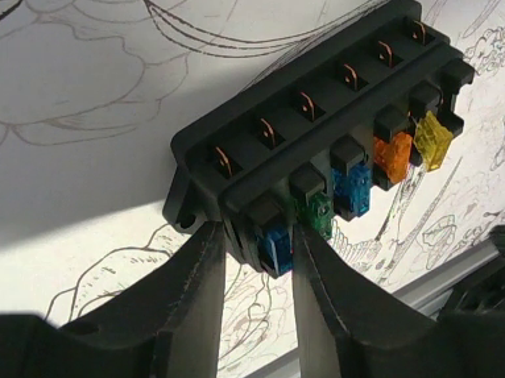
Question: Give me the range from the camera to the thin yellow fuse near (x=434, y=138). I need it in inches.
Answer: 6.8

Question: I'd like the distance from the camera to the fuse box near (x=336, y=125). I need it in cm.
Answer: 14.7

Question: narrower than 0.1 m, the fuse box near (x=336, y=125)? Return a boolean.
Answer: true

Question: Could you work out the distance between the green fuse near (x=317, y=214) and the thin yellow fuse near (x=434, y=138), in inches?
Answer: 2.2

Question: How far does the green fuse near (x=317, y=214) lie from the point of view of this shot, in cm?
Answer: 14.5

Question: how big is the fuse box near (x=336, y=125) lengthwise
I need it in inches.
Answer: 4.0

